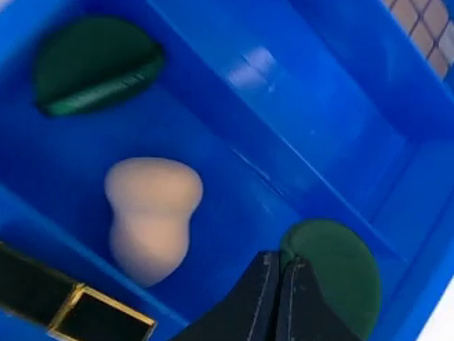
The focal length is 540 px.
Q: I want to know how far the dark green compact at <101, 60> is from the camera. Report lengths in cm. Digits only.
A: 20.2
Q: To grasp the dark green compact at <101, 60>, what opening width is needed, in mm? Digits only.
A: 47
